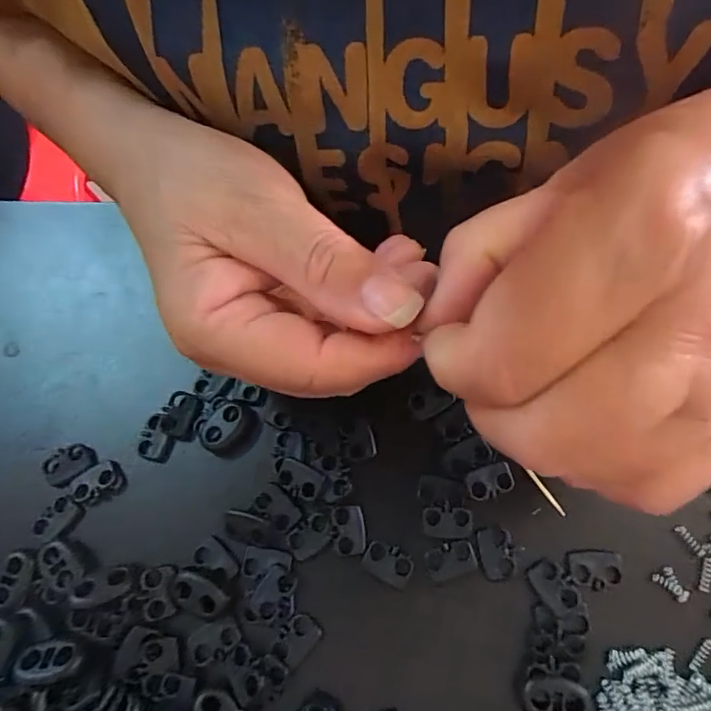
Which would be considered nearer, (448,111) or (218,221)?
(218,221)

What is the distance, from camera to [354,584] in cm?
17.5

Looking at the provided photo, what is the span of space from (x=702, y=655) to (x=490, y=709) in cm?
7.1

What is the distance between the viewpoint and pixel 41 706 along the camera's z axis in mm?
162

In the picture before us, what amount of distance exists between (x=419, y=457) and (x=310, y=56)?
143mm

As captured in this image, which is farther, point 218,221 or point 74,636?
point 74,636

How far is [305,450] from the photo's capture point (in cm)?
19.1

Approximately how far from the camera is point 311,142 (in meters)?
0.177

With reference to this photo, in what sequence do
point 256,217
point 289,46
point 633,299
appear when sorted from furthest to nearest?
point 289,46 > point 256,217 > point 633,299

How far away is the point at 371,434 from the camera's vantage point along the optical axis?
0.192 metres

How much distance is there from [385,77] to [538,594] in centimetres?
18.1

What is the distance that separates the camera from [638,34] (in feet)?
0.451

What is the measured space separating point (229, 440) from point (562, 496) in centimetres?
12.7

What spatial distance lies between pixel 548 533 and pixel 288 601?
95mm

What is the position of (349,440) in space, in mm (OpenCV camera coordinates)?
(-2, 33, 191)

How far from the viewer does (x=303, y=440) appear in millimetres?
193

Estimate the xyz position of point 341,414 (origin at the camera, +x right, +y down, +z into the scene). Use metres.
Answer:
(-0.005, 0.023, 0.194)

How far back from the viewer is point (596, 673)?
0.156 meters

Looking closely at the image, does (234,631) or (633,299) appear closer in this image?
(633,299)

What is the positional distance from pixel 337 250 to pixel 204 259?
4.0 cm

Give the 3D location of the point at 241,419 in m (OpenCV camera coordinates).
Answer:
(-0.044, 0.025, 0.196)

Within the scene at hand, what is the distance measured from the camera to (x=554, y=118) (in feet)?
0.528

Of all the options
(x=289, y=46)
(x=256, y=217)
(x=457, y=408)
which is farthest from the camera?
(x=457, y=408)
